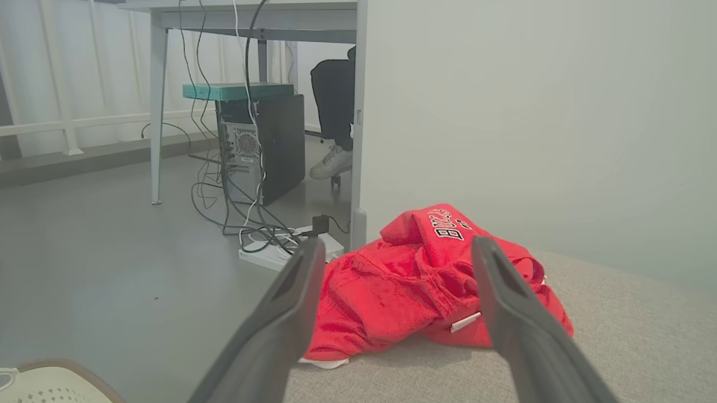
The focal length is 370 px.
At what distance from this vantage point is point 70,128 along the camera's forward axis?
197.0 cm

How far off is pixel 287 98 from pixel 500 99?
1.159 meters

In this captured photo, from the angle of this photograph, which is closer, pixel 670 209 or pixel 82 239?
pixel 670 209

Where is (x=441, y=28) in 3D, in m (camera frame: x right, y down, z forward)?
(0.171, -0.357, 0.758)

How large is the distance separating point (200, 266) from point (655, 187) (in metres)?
1.185

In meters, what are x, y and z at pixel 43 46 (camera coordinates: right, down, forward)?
(-1.424, -0.706, 1.819)

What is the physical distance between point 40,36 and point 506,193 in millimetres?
2152

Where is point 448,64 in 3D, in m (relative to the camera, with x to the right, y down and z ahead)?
(0.189, -0.286, 0.767)

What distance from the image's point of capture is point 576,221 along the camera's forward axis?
70.6 centimetres

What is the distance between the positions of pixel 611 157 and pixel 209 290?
102.2 centimetres

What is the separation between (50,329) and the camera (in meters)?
0.886

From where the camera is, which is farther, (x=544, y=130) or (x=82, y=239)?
(x=82, y=239)

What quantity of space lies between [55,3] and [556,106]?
2.193 metres

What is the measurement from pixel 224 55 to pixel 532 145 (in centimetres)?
235.7

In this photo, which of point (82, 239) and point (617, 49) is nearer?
point (617, 49)

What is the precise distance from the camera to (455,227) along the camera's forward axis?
33.9cm

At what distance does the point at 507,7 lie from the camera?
685 millimetres

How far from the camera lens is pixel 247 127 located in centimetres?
149.4

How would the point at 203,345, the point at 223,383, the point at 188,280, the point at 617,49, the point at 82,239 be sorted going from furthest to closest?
the point at 82,239 > the point at 188,280 > the point at 203,345 > the point at 617,49 > the point at 223,383

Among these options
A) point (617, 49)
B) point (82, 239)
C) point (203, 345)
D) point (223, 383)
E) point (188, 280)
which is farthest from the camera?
point (82, 239)

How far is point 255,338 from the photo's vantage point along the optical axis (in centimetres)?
7.3

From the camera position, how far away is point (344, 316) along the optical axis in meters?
0.332

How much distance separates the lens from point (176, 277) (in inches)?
43.56
